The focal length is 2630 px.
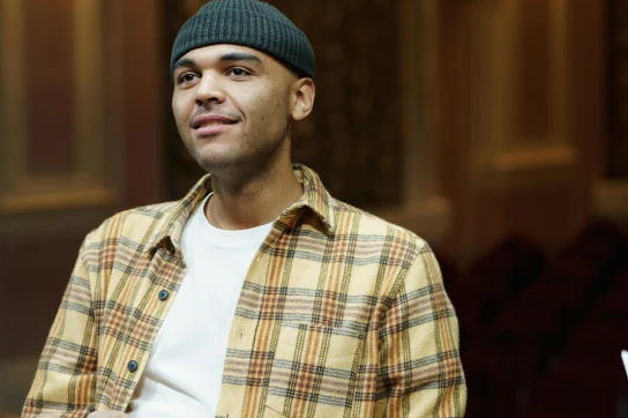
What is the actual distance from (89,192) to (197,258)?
20.0ft

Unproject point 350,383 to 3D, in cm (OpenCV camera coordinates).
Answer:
(4, 20, 293)

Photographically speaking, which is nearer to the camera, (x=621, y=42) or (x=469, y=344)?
(x=469, y=344)

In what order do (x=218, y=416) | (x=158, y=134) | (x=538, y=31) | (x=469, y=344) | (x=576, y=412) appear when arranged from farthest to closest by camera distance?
(x=538, y=31) > (x=158, y=134) > (x=469, y=344) > (x=576, y=412) > (x=218, y=416)

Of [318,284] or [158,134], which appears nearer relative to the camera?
[318,284]

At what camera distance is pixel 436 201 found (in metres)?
12.0

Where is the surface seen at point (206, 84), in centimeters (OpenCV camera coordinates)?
(-12, -14, 292)

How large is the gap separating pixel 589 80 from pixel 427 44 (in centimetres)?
239

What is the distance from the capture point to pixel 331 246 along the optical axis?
3041 millimetres

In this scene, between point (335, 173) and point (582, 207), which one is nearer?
point (335, 173)

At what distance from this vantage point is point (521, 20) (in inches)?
508

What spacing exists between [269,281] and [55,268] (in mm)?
6170

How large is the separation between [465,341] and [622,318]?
67 cm

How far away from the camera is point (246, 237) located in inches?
121

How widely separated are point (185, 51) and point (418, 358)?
1.44ft

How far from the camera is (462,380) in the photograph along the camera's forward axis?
3017 mm

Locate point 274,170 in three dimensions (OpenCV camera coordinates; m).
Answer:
(-0.05, -0.04, 3.06)

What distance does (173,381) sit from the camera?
2965 mm

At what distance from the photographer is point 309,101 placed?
3.11 metres

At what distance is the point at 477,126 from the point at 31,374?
3.95 metres

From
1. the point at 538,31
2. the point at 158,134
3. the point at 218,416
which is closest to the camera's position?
the point at 218,416

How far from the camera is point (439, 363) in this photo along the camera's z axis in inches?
117

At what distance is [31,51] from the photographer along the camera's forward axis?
28.9 ft
